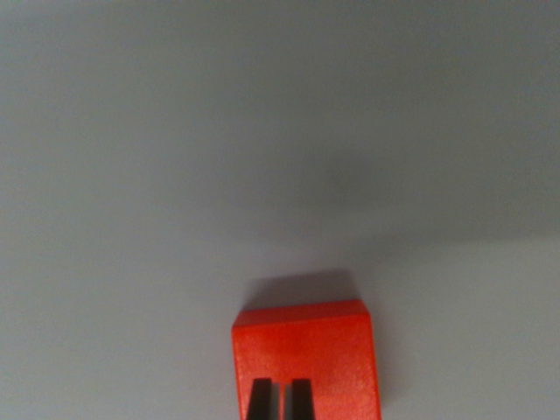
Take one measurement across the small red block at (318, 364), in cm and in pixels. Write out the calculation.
Actual span ≈ 4.4 cm
Edge pixels: (236, 372), (374, 359)
Span in the image = √((374 - 236)² + (372 - 359)²) = 139 px
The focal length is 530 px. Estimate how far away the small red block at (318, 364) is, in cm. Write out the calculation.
Distance from the camera = focal length × actual span / span in the image = 530 × 4.4 / 139 = 16.8 cm
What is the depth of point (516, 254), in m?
0.18
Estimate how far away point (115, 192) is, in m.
0.19
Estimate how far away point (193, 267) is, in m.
0.19
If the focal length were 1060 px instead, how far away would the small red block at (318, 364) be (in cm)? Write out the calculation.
Distance from the camera = focal length × actual span / span in the image = 1060 × 4.4 / 139 = 33.6 cm
